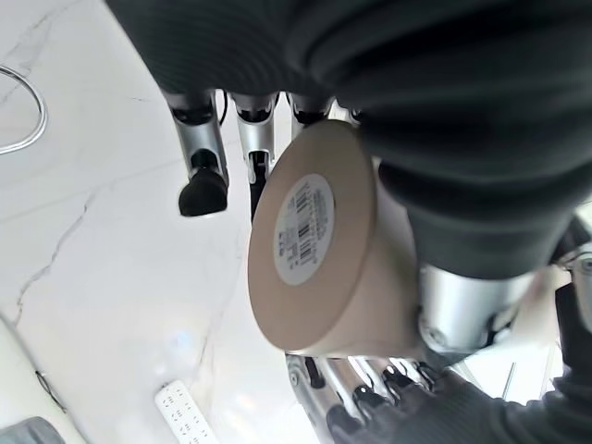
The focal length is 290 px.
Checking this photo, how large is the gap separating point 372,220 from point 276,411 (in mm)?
899

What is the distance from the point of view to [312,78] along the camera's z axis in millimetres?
73

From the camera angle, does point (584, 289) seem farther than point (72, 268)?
No

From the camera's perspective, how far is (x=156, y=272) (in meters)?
0.789

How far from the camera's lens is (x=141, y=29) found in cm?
6.5

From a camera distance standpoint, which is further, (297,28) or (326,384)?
(326,384)

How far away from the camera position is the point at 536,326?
97mm

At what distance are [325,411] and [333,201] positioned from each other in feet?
0.279

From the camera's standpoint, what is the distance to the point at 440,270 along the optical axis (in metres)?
0.071

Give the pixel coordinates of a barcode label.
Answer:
[305, 227]

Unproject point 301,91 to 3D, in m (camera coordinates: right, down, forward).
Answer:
(0.000, -0.043, 0.084)

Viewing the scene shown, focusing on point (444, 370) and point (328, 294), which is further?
point (444, 370)

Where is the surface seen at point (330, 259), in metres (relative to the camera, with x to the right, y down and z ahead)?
(0.009, 0.006, 0.082)

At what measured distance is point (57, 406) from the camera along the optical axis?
1.937ft

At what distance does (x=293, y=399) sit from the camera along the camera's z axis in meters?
0.850

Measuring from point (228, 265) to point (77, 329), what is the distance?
1.299 feet

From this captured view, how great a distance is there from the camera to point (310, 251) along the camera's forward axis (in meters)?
0.090
